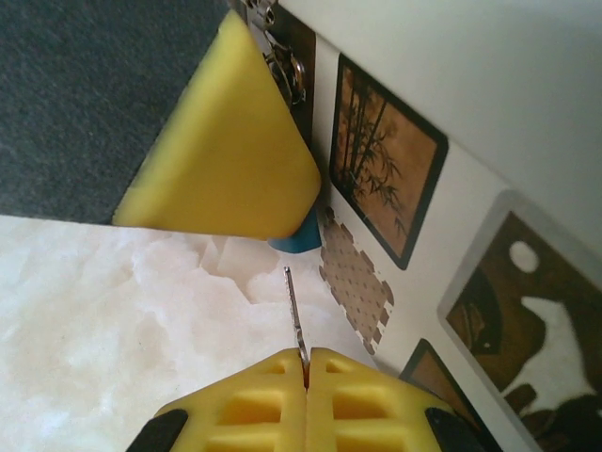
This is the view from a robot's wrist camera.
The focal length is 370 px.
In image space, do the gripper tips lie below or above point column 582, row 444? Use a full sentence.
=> In the 2D image, the gripper tips are above point column 582, row 444.
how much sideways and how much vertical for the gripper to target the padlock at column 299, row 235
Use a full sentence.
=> For a straight-on approach to the padlock at column 299, row 235, shift the end effector 0.1 cm to the left and 3.4 cm up.
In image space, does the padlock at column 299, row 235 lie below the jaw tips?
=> No.
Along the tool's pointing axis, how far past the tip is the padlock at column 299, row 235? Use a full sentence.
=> The forward distance from the fingertips along the gripper's axis to the padlock at column 299, row 235 is 0.8 cm.
